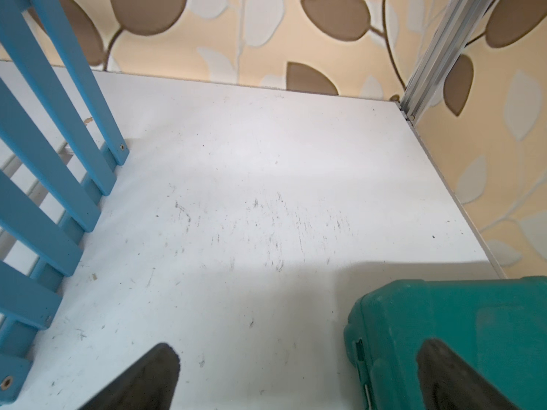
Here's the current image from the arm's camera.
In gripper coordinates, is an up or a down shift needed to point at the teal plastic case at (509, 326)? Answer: Down.
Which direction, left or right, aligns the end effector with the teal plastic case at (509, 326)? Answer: Right.
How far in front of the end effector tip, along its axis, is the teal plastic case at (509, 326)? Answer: 0.060 metres.
